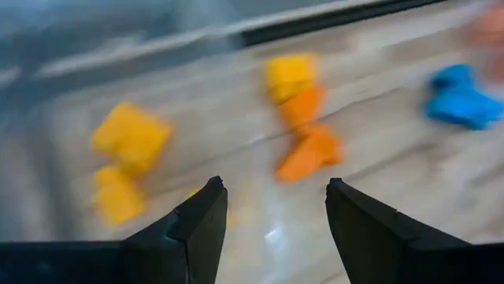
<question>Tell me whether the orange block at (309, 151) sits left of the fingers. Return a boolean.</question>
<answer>false</answer>
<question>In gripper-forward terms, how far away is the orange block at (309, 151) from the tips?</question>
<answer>The orange block at (309, 151) is 8.6 inches ahead.</answer>
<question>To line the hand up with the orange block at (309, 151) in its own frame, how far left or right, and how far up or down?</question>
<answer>The gripper should go 2.5 inches to the right and 2.7 inches down.</answer>
